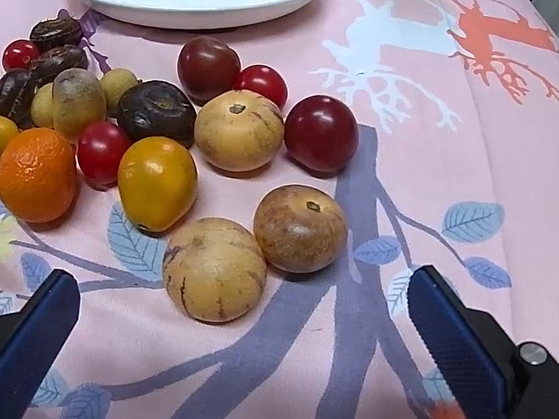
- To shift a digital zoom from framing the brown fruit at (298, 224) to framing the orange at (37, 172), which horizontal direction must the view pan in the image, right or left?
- Left.
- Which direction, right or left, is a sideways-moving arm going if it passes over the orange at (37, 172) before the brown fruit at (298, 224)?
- Right.
